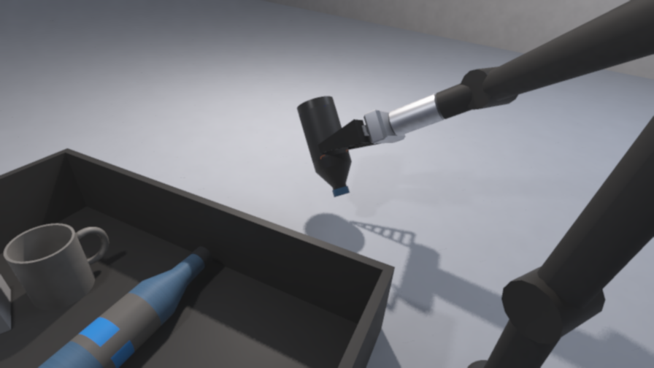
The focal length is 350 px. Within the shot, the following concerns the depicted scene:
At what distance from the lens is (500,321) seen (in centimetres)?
51.2

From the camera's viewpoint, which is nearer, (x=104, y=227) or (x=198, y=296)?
(x=198, y=296)

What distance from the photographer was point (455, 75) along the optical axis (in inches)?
62.67

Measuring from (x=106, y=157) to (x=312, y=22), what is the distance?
2.122 metres

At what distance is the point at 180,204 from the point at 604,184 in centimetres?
50.9

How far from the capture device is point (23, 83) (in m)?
1.227

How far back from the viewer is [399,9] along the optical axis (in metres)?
2.517

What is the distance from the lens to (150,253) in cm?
58.4

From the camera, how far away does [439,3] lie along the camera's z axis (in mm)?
2303

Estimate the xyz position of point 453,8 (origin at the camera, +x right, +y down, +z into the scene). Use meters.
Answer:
(0.805, -1.115, 2.253)

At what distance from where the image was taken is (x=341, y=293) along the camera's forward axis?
0.477m

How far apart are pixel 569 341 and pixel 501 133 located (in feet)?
2.369

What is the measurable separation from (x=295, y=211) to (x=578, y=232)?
19.97 inches

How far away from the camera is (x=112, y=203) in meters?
0.630

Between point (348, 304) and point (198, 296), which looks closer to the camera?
point (348, 304)

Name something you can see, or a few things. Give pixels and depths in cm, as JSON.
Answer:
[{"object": "mug", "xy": [56, 270], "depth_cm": 46.2}, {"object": "bottle", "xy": [130, 319], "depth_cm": 42.0}]

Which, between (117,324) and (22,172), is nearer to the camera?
(117,324)

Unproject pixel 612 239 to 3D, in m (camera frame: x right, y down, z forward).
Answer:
(0.195, 0.038, 0.242)
